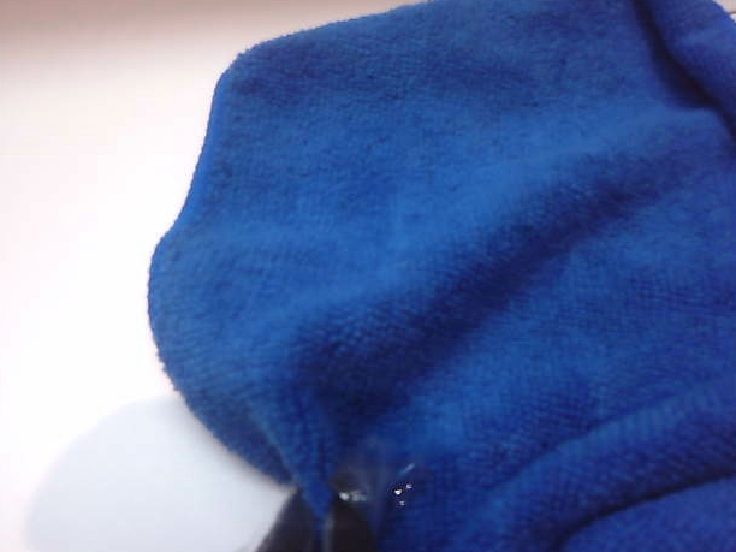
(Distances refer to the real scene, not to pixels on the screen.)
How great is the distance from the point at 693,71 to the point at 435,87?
3.32 inches

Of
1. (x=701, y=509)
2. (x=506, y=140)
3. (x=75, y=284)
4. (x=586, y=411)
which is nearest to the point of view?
(x=701, y=509)

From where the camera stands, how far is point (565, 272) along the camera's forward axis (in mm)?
136

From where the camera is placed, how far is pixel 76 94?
17.7 centimetres

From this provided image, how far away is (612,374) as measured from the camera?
0.121m

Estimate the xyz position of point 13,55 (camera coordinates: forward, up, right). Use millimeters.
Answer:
(187, 74, -120)

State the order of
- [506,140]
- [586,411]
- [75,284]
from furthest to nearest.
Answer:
1. [506,140]
2. [75,284]
3. [586,411]

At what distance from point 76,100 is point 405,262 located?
0.124 meters

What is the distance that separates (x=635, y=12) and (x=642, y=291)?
0.112 meters

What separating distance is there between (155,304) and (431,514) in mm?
73

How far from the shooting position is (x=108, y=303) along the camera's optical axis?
13.4 cm

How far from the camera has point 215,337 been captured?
0.373ft

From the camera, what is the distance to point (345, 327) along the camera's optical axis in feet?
0.366

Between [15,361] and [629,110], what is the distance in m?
0.180

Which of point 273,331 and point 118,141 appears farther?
point 118,141

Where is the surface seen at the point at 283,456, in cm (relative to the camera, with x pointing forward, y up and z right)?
(10.1, -3.3, -1.6)

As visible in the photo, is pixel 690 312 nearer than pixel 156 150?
Yes

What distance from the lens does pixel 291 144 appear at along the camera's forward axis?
152 mm

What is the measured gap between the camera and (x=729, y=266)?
139 millimetres

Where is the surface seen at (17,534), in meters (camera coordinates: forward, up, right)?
(0.104, -0.049, -0.067)

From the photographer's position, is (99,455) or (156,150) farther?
(156,150)

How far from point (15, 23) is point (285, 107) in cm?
11.9

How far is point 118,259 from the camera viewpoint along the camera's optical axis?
14.1cm
